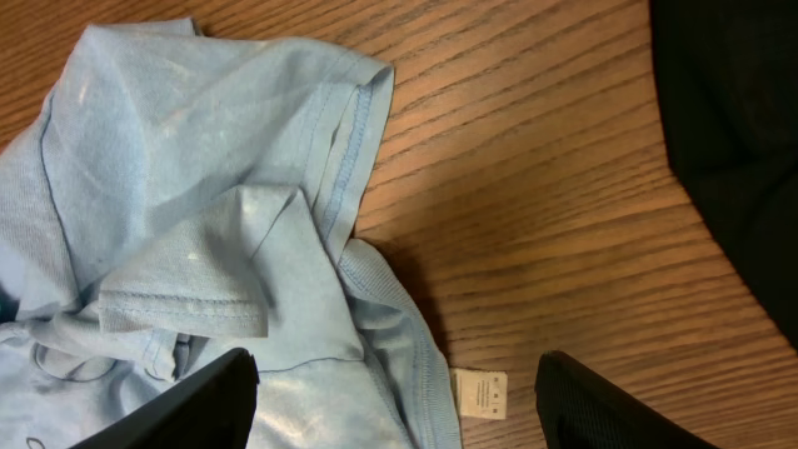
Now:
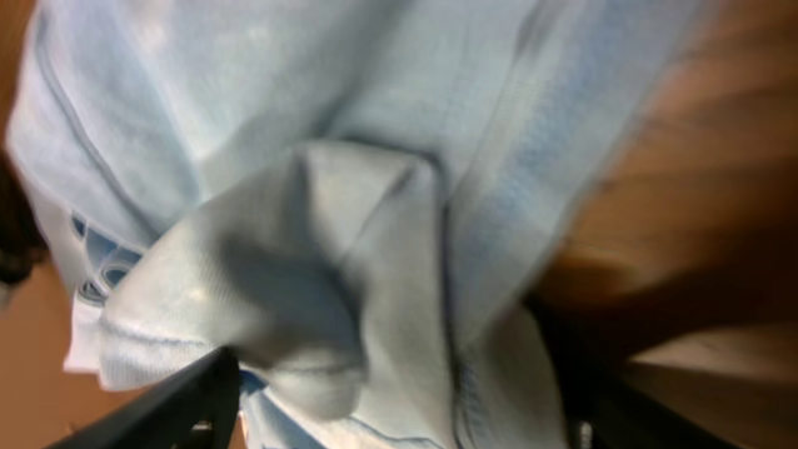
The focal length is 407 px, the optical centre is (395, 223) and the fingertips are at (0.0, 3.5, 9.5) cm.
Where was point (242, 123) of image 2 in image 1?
[204, 176]
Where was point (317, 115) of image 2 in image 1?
[240, 173]
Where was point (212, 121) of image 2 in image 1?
[186, 176]
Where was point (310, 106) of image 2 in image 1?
[239, 169]
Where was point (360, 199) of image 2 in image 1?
[272, 208]
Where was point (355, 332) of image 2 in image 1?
[266, 288]
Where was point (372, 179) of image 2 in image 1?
[278, 197]
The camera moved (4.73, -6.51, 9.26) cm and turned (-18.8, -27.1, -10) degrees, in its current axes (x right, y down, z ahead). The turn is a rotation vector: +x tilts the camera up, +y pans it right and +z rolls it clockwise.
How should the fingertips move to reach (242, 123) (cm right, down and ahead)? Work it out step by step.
In image 1: (204, 176)
Lens distortion: small
Without the rotation = (204, 176) rotated by (18.8, 27.1, 10) degrees = (424, 23)
Shift in x = 424 - 242 = 182 px
Pixels from centre = 424 - 395 = 29 px
Depth = (focal length * move right - pixels from centre * move ahead) / shift = (407 * 4.73 - 29 * 9.26) / 182 = (1925.11 - 268.54) / 182 = 1656.57 / 182 = 9.1 cm
Right of the camera = (x - centre x) * depth / focal length = (242 - 395) * 9.1 / 407 = -3.4 cm
Down from the camera = (y - centre y) * depth / focal length = (123 - 223) * 9.1 / 407 = -2.2 cm
From the fingertips = (right, down, depth) - fingertips = (-3.4, -2.2, 9.1) - (0.0, 3.5, 9.5) = (-3.4, -5.7, -0.4) cm
If I closed now, would that point be between the fingertips? no
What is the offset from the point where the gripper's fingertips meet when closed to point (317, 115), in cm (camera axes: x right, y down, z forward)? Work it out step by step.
In image 1: (240, 173)
Lens distortion: small
Without the rotation = (240, 173) rotated by (18.8, 27.1, 10) degrees = (459, 21)
Shift in x = 459 - 317 = 142 px
Pixels from centre = 459 - 395 = 64 px
Depth = (focal length * move right - pixels from centre * move ahead) / shift = (407 * 4.73 - 64 * 9.26) / 142 = (1925.11 - 592.64) / 142 = 1332.47 / 142 = 9.4 cm
Right of the camera = (x - centre x) * depth / focal length = (317 - 395) * 9.4 / 407 = -1.8 cm
Down from the camera = (y - centre y) * depth / focal length = (115 - 223) * 9.4 / 407 = -2.5 cm
From the fingertips = (right, down, depth) - fingertips = (-1.8, -2.5, 9.4) - (0.0, 3.5, 9.5) = (-1.8, -6.0, -0.1) cm
If I closed now, would that point be between the fingertips? no
